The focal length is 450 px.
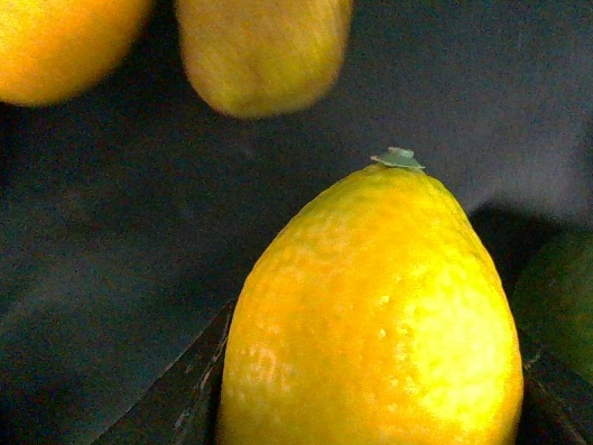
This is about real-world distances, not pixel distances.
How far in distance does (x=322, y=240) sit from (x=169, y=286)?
0.384 ft

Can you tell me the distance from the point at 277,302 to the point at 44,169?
15.2cm

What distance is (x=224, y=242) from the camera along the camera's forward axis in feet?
0.561

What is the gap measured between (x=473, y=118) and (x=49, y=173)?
16.5cm

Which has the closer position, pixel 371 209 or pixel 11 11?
pixel 371 209

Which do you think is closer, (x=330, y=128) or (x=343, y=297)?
(x=343, y=297)

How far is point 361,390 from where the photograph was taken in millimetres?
63

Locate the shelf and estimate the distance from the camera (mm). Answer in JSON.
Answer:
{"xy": [496, 55], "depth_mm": 154}

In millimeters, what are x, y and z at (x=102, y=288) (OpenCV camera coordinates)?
(-77, 26, 180)

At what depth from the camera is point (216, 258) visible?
172 mm

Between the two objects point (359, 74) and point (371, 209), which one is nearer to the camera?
point (371, 209)

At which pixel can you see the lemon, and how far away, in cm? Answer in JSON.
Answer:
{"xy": [372, 335], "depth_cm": 6.5}

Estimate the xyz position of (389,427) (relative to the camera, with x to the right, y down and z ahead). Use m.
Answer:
(0.013, 0.029, 0.062)

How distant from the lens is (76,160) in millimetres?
181

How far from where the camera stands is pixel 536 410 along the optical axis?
71 mm

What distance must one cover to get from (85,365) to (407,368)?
15.8 cm

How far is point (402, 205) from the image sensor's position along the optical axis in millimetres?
75

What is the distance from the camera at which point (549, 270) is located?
0.126m

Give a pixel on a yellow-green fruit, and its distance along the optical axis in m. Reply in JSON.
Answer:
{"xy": [261, 21], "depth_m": 0.125}

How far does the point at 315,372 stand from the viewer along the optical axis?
65mm
